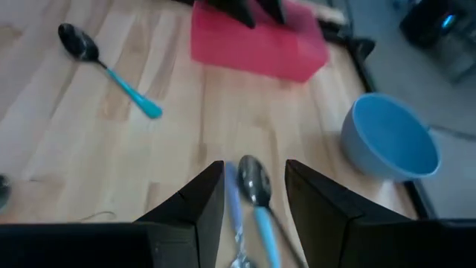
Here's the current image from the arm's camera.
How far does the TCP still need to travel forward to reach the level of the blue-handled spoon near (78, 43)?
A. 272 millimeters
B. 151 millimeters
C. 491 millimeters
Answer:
A. 272 millimeters
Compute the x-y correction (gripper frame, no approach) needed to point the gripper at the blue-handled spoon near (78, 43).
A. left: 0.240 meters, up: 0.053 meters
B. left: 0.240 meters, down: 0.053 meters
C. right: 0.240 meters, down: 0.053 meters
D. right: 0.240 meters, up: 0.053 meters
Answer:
A. left: 0.240 meters, up: 0.053 meters
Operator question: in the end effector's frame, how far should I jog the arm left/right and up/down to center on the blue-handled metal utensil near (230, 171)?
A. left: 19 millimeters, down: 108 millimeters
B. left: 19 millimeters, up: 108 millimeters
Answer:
A. left: 19 millimeters, down: 108 millimeters
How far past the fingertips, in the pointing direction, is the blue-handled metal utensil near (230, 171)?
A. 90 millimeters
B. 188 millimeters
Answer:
B. 188 millimeters
